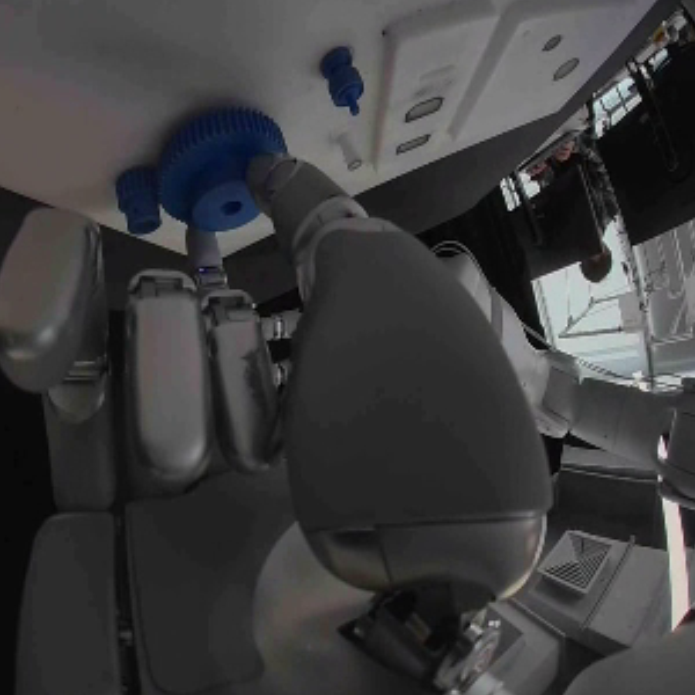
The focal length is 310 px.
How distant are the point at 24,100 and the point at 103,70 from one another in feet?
0.088

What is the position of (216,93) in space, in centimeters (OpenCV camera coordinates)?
(-4.6, -7.4, 9.0)

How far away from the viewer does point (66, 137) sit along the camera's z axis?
65 mm

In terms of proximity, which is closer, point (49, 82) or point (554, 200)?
point (49, 82)

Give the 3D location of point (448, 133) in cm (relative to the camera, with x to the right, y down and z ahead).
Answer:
(8.2, -12.5, 20.9)

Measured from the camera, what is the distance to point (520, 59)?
0.132 metres

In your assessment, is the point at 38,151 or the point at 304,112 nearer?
the point at 38,151

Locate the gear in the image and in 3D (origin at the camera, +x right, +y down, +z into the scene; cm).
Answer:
(218, 170), at (-5.1, -5.7, 10.9)

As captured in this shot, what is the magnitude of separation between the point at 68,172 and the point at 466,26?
173 mm

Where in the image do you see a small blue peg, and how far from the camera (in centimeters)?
[341, 75], 9.8 centimeters

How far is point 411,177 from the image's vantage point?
0.284 m

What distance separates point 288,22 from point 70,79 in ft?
0.233

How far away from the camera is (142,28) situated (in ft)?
0.170

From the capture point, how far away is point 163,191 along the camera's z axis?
104mm

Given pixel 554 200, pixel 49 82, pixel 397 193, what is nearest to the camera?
pixel 49 82

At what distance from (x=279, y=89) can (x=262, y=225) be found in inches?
5.38

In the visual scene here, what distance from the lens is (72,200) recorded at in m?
0.093

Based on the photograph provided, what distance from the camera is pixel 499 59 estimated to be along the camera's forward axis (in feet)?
0.417

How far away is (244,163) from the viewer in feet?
0.373
